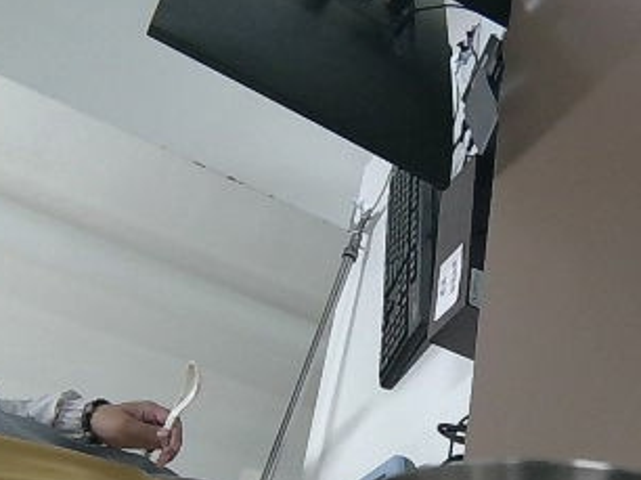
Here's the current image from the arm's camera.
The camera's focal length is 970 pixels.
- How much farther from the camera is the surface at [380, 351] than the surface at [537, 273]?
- 0.58 m
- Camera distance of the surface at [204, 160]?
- 2.44 m
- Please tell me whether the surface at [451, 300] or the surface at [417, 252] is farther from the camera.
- the surface at [417, 252]
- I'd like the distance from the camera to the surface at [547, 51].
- 0.96 m
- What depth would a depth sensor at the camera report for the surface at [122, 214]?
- 2.56 m
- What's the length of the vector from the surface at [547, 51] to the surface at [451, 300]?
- 0.27 m
